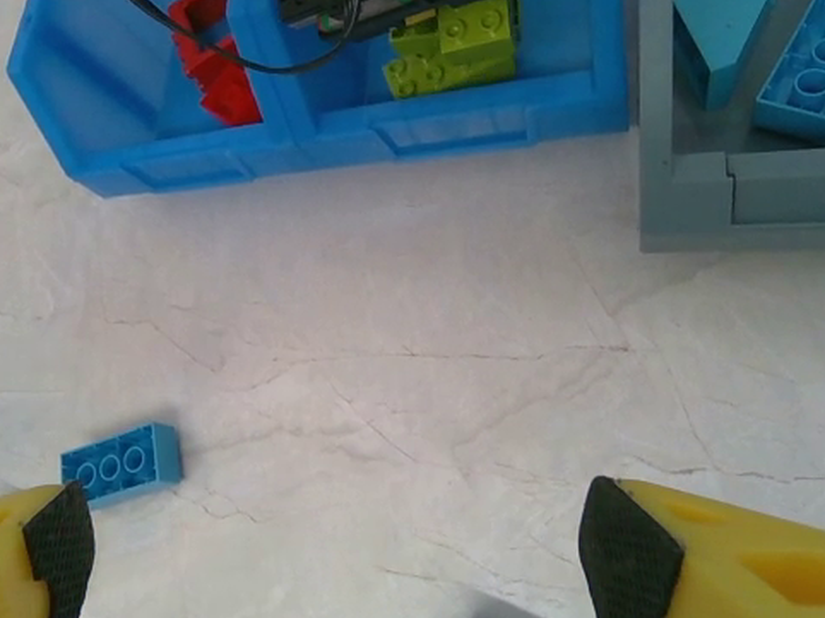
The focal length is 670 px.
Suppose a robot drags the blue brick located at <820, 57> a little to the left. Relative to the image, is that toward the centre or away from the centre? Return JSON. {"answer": "toward the centre"}
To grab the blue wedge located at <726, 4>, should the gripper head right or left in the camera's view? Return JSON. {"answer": "right"}
